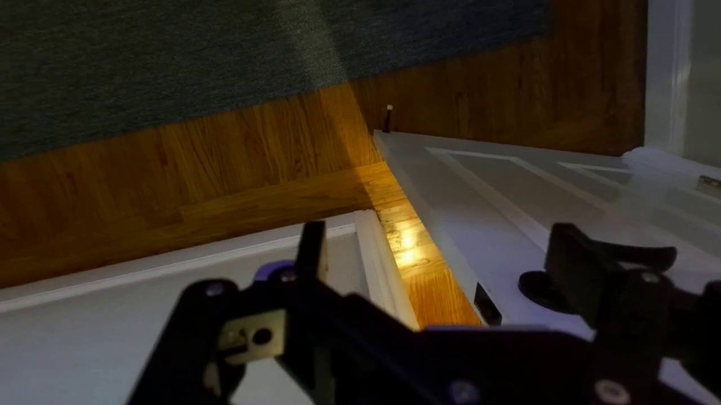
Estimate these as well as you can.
Next, the distance between the handle at <543, 293> and the spot at <701, 31>.
approx. 1.2 m
Determine whether the thin peg at <388, 118> is positioned at a distance of less than 0.7 m from the camera.
nope
Which sits in front relative to the camera, the door at <489, 219> or the handle at <543, 293>?
the handle
